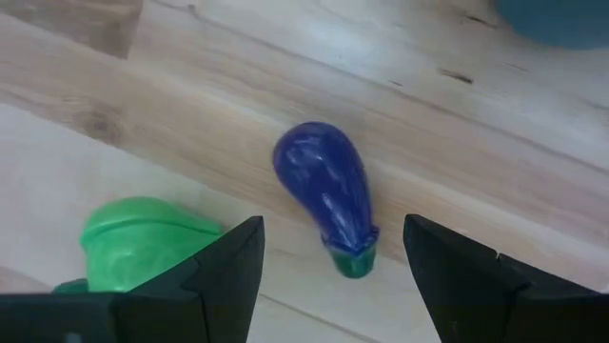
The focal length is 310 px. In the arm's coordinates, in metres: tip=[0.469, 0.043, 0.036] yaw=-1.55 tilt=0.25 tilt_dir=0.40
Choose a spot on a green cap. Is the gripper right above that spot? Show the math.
Green cap: pixel (354, 266)
Going straight down, the gripper lands at: (335, 213)
Error right in the picture ≈ 0.008 m
Error up in the picture ≈ -0.025 m
Picture right, in the arm's axes = (cos(yaw), sin(yaw)) = (cos(-1.55), sin(-1.55)) = (0.021, -1.000)
Picture up, in the arm's axes = (-sin(yaw), cos(yaw)) = (1.000, 0.021)
Move = error right * picture right + error up * picture up = 0.008 * (0.021, -1.000) + (-0.025) * (1.000, 0.021) = (-0.025, -0.009) m
Target = tip + move = (0.469, 0.043) + (-0.025, -0.009) = (0.444, 0.034) m
Length of the move = sqrt((-0.025)^2 + (-0.009)^2) = 0.027 m
Lined up (within 0.02 m)? 0.027 >= 0.02, so no
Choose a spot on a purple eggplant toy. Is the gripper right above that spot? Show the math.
Purple eggplant toy: pixel (316, 157)
Going straight down, the gripper lands at: (335, 213)
Error right in the picture ≈ -0.009 m
Error up in the picture ≈ 0.022 m
Picture right, in the arm's axes = (cos(yaw), sin(yaw)) = (cos(-1.55), sin(-1.55)) = (0.021, -1.000)
Picture up, in the arm's axes = (-sin(yaw), cos(yaw)) = (1.000, 0.021)
Move = error right * picture right + error up * picture up = -0.009 * (0.021, -1.000) + 0.022 * (1.000, 0.021) = (0.022, 0.009) m
Target = tip + move = (0.469, 0.043) + (0.022, 0.009) = (0.491, 0.052) m
Length of the move = sqrt(0.022^2 + 0.009^2) = 0.024 m
Lined up (within 0.02 m)? 0.024 >= 0.02, so no
